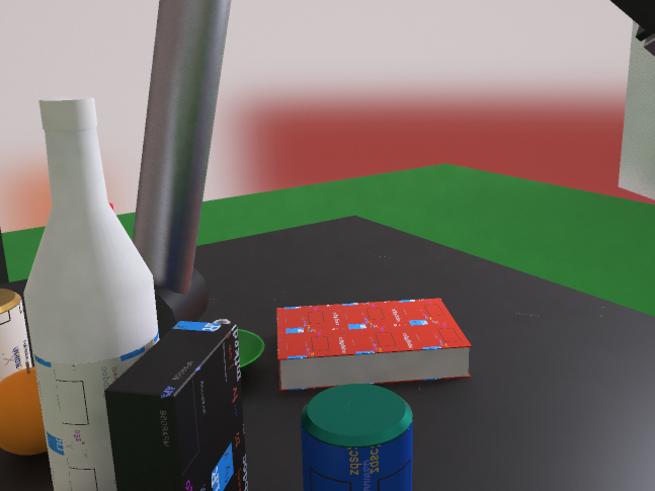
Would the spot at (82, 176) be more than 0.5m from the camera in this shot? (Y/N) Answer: N
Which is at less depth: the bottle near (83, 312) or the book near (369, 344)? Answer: bottle
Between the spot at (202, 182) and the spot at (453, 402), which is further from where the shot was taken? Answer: spot at (453, 402)
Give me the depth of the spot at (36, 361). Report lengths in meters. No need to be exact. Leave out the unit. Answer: 0.42
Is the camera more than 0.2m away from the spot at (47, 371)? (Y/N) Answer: Y
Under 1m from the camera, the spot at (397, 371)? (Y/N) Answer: Y
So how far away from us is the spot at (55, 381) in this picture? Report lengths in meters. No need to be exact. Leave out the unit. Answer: 0.41
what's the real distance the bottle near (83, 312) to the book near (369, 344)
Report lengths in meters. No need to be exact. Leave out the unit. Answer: 0.34
